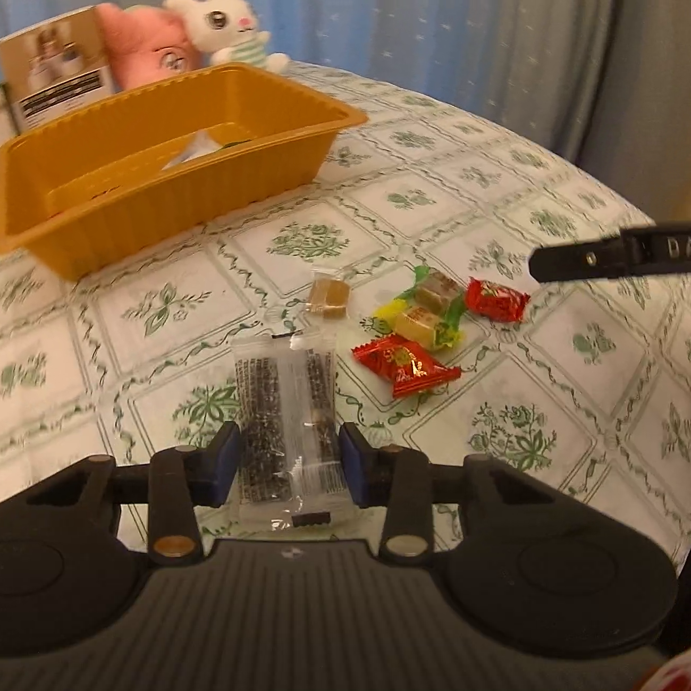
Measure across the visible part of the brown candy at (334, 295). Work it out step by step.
Actual span ≈ 2.2 cm
Edge pixels: (309, 290), (349, 298)
Span in the image = √((349 − 309)² + (298 − 290)²) = 41 px
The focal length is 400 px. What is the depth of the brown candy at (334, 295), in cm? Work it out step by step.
Depth = focal length × actual span ÷ span in the image = 400 × 2.2 ÷ 41 = 21.5 cm
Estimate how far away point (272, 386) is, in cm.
15.6
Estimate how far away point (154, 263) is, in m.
0.253
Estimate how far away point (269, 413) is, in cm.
14.9
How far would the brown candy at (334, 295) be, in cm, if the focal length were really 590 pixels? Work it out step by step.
Depth = focal length × actual span ÷ span in the image = 590 × 2.2 ÷ 41 = 31.7 cm
